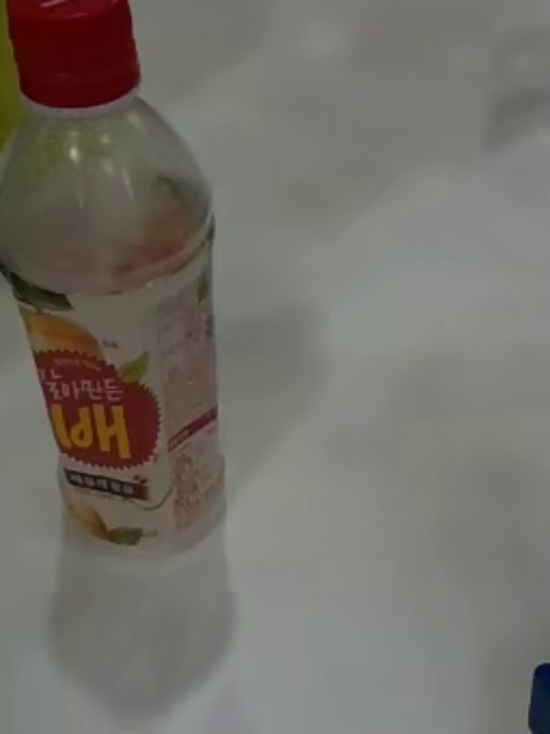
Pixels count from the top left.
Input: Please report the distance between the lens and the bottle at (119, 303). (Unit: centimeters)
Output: Around 24.3 cm.
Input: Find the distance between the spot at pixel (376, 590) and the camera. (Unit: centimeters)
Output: The spot at pixel (376, 590) sits about 33.4 cm away.
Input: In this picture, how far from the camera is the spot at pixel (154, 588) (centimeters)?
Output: 33.0 cm from the camera.
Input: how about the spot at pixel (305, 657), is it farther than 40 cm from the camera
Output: Nope.
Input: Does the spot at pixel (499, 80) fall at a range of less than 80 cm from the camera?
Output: Yep.
